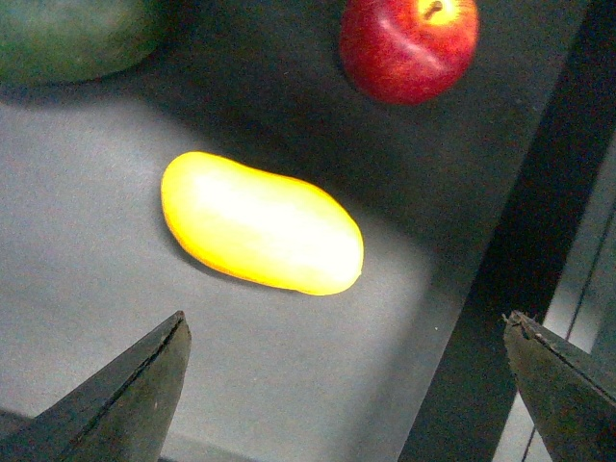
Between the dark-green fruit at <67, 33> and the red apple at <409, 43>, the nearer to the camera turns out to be the dark-green fruit.
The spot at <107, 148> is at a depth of 218 millimetres.
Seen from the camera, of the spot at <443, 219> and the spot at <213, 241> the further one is the spot at <443, 219>.
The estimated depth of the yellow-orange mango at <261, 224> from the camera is 194 millimetres.
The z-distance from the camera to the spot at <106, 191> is 217 millimetres.
